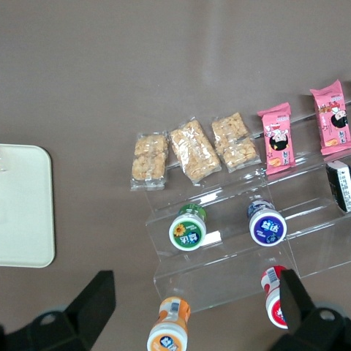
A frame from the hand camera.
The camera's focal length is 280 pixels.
How far do the arm's fingertips sit from the green lid seen at column 188, row 233? Use mm. Reply in plain English. Around 277mm to the green lid seen at column 188, row 233.
